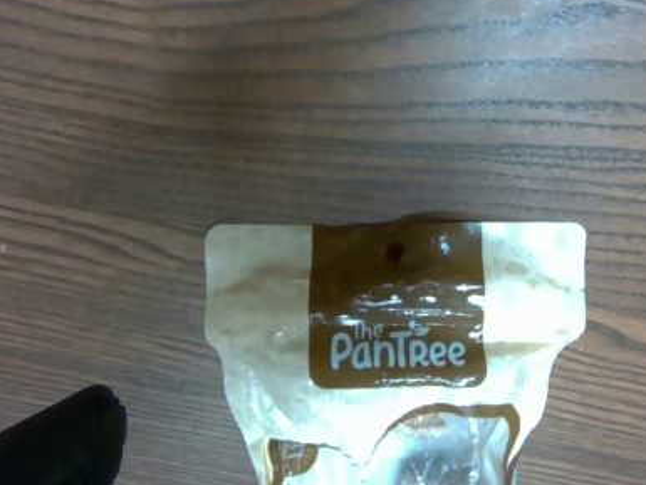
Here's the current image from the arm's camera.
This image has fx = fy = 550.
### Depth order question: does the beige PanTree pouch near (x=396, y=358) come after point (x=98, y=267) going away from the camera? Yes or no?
no

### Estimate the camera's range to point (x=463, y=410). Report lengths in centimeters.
around 21.6 centimeters

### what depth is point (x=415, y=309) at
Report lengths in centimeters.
around 21.3 centimeters

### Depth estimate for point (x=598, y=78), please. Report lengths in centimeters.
around 19.3 centimeters

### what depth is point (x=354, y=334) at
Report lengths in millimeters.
around 216 millimeters

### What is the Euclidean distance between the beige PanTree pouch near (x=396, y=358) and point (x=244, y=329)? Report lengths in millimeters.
around 62 millimeters

